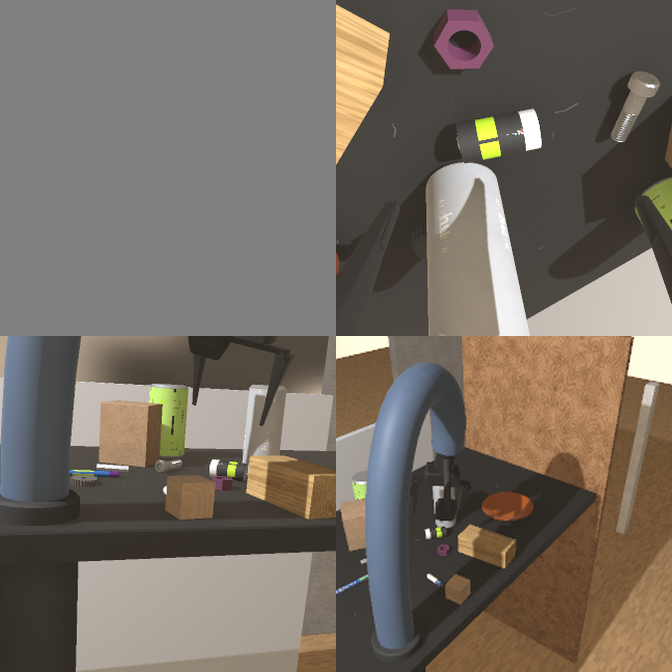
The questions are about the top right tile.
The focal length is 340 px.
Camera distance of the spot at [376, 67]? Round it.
Roughly 0.15m.

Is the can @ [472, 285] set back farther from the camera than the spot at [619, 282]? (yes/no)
no

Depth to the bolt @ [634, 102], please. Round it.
Close to 0.22m.

